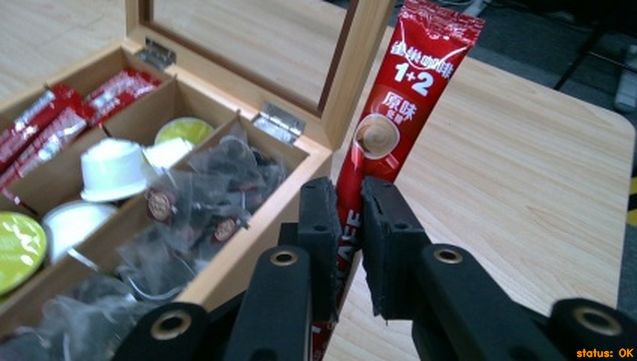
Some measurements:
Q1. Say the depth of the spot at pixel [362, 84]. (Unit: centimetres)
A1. I'd say 21.1 centimetres.

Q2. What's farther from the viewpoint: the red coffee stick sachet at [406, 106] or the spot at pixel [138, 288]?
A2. It's the spot at pixel [138, 288].

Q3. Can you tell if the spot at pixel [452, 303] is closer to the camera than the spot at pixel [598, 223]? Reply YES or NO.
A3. YES

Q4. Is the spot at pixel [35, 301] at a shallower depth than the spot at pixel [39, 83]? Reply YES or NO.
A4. YES

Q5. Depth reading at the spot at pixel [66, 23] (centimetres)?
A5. Estimated at 42.5 centimetres.

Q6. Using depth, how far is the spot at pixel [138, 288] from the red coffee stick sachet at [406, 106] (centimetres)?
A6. Close to 18.2 centimetres.

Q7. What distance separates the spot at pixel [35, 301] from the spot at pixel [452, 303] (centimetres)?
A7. That's roughly 21.6 centimetres.

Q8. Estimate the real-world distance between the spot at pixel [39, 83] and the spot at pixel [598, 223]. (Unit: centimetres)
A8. Around 48.8 centimetres, point to point.

